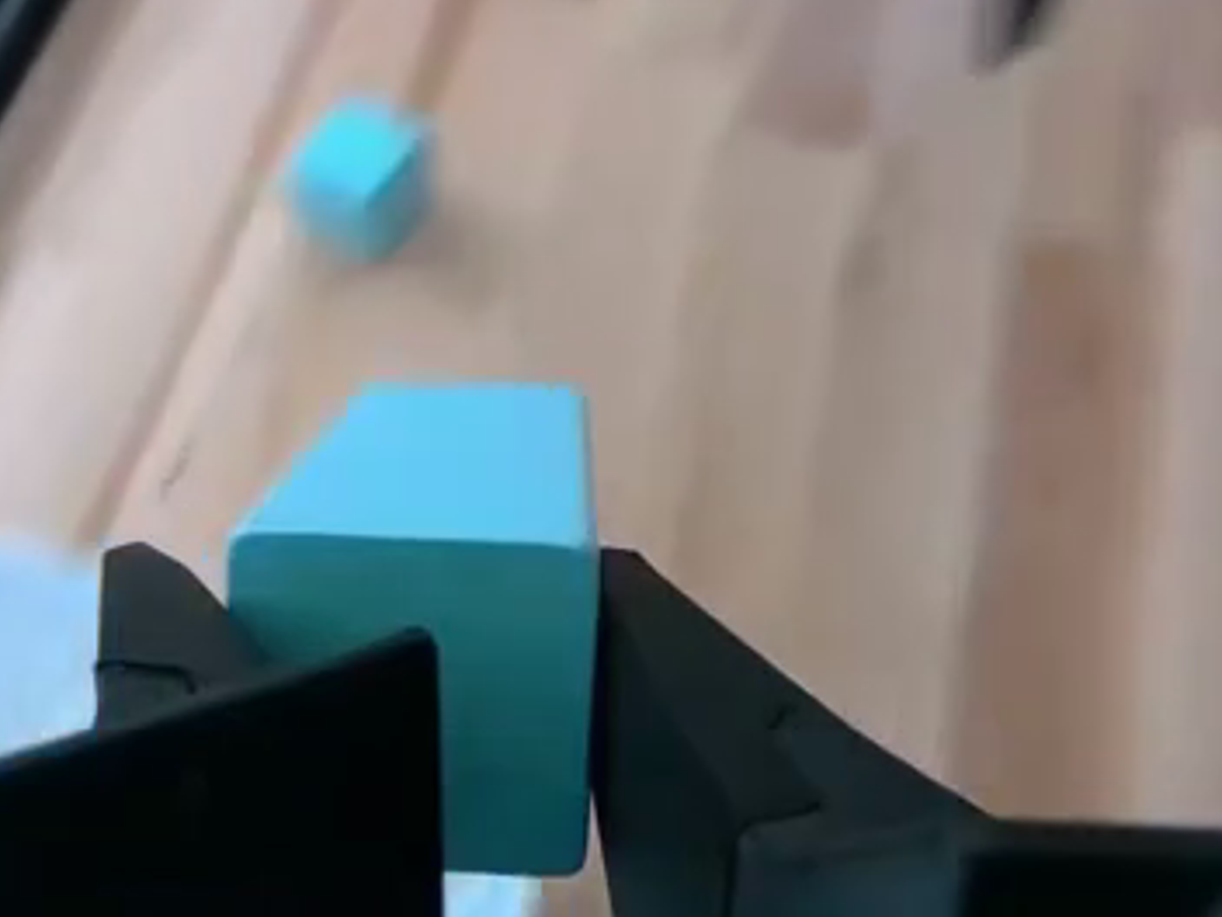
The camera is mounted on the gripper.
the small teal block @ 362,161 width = 1.6 inches.
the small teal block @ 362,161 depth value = 12.5 inches.
